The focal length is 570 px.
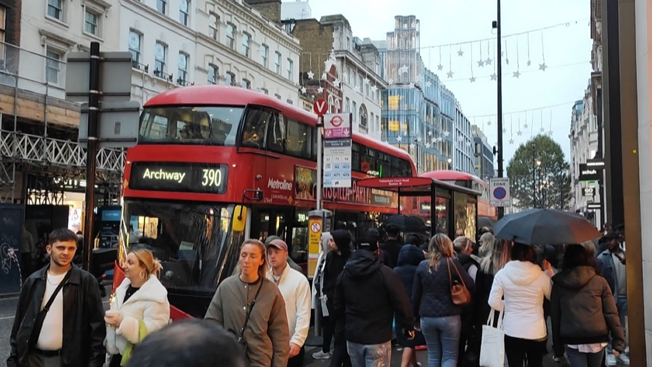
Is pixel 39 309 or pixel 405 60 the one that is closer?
pixel 39 309

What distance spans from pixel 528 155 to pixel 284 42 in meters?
51.4

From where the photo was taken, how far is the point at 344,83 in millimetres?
47969

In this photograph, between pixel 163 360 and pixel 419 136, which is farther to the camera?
pixel 419 136

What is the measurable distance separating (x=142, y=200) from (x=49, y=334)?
5.71m

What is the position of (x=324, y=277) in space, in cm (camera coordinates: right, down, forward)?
(-2, 123, 746)

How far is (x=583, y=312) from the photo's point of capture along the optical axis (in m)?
5.42

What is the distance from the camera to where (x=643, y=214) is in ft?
20.0

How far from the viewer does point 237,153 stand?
9.84 m

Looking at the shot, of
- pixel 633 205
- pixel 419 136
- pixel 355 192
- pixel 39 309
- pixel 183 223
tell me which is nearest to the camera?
pixel 39 309

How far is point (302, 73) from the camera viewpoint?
45.4 meters

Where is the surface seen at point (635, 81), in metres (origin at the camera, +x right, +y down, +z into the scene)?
(3.59, -1.19, 6.58)

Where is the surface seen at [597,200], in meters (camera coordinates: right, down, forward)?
(21.70, 1.32, 45.34)

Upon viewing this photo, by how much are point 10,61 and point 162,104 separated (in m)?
10.4

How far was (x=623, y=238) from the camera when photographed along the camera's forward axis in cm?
808

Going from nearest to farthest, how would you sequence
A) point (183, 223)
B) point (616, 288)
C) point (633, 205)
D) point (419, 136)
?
point (633, 205)
point (616, 288)
point (183, 223)
point (419, 136)

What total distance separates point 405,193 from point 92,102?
12.0 meters

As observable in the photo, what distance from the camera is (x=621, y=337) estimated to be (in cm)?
539

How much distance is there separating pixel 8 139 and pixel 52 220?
307 centimetres

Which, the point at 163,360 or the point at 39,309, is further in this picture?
the point at 39,309

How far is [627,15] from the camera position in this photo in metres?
6.92

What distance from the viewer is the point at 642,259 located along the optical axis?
6.23 m

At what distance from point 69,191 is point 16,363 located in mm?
19345
